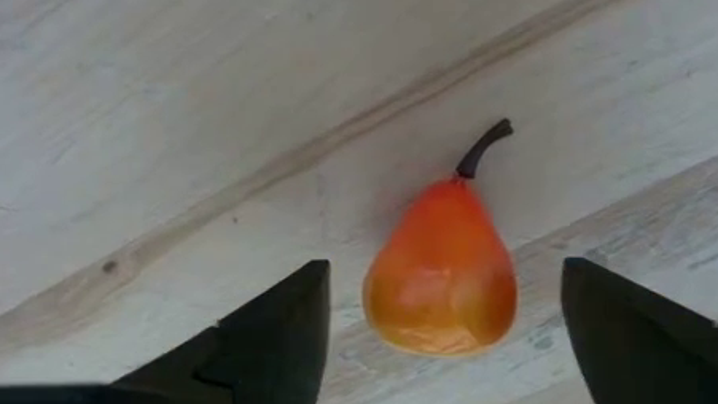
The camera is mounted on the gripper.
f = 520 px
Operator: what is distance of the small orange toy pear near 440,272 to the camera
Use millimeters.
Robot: 98 millimeters.
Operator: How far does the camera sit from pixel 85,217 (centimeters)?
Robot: 12.3 centimeters.
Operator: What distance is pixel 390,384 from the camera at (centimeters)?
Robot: 14.4 centimeters.
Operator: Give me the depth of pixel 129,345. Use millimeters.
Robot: 140 millimeters.
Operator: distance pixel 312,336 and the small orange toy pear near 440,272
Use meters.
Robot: 0.026 meters.
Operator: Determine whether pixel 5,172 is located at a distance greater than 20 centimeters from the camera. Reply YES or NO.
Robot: NO.
